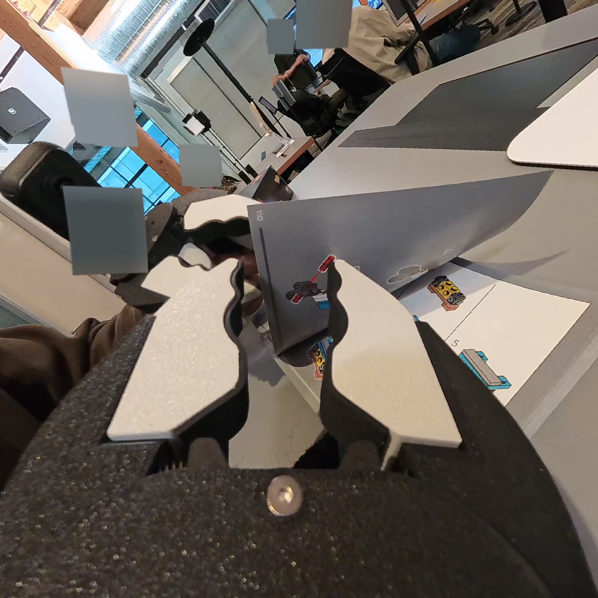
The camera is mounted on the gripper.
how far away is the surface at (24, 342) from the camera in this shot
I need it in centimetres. About 33.6 cm from the camera.
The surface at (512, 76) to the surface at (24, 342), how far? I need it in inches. ~23.9 in
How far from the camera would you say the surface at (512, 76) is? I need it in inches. Roughly 12.5 in from the viewpoint.
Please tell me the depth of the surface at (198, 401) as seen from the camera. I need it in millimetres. Somewhere near 69 mm.
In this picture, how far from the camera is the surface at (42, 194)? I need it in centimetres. Roughly 17.5 cm.
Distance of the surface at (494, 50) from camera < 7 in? no
